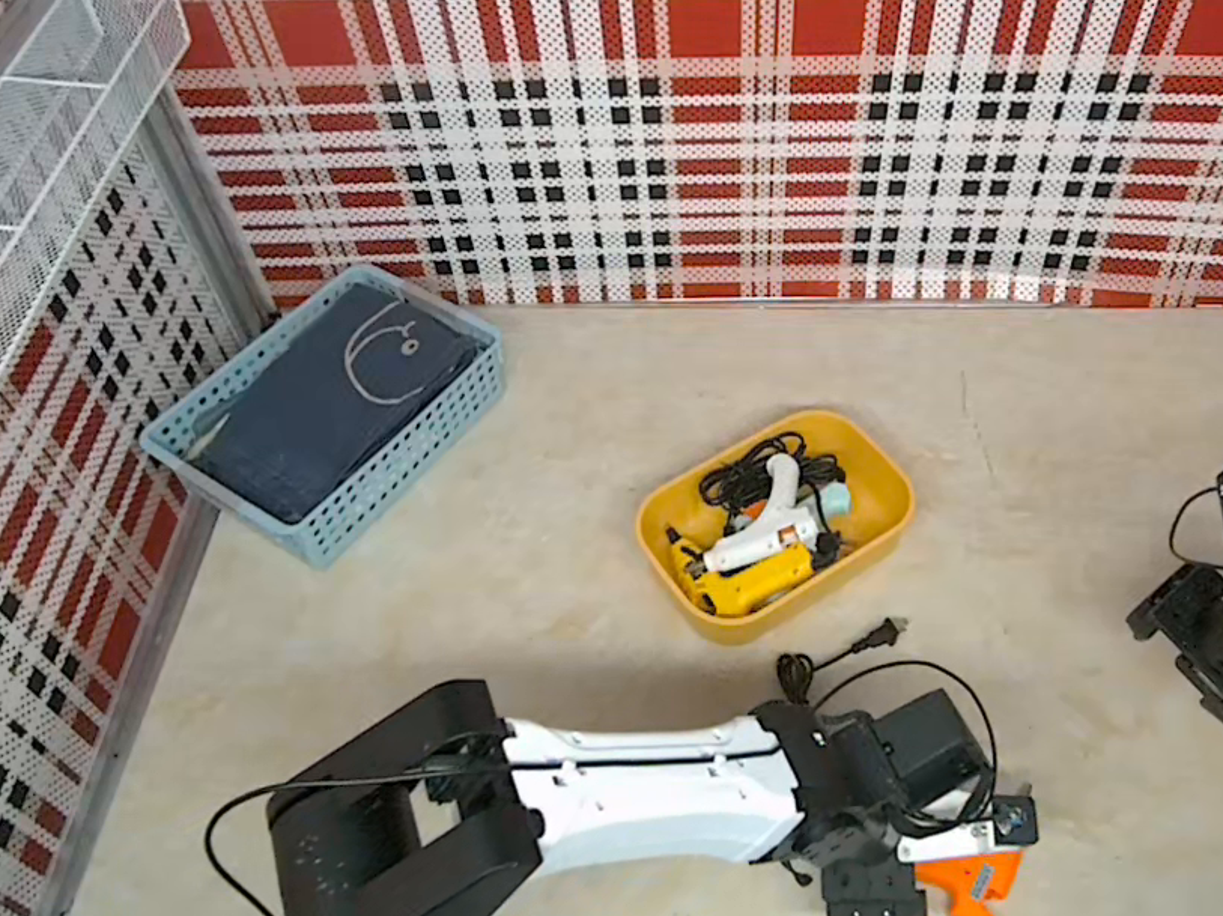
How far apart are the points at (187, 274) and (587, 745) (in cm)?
86.7
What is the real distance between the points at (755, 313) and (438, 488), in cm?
40.7
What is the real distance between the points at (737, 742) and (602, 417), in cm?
61.4
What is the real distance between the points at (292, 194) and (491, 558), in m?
0.456
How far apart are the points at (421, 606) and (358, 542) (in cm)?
9.6
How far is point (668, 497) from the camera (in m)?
1.010
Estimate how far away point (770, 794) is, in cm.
57.0
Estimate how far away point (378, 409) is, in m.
1.057
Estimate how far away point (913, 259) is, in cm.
126.6
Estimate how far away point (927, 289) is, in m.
1.276
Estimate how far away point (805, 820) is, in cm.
58.5
